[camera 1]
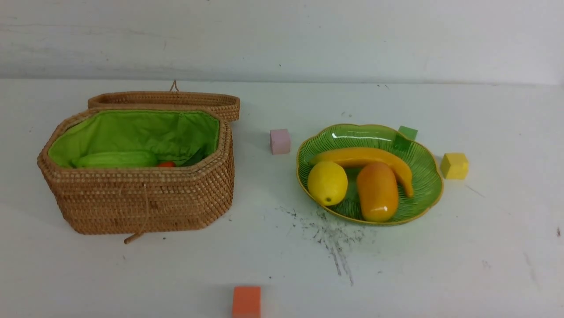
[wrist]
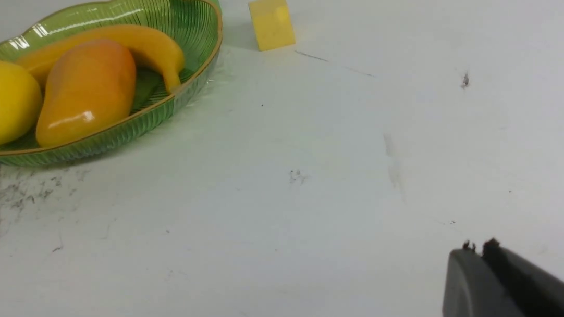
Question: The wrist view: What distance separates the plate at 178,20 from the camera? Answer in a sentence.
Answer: The z-distance from the camera to the plate at 178,20 is 0.481 m.

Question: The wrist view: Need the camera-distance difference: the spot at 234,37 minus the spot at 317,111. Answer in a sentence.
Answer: The depth gap between the spot at 317,111 and the farther spot at 234,37 is 0.117 m.

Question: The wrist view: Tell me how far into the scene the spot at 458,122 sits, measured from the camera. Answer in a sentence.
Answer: Looking through the camera, the spot at 458,122 is about 0.322 m away.

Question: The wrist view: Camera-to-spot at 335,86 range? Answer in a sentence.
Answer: The spot at 335,86 appears at a camera distance of 0.383 m.

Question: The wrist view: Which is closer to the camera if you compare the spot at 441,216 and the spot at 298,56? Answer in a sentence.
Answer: Between the spot at 441,216 and the spot at 298,56, the lens is nearest to the spot at 441,216.

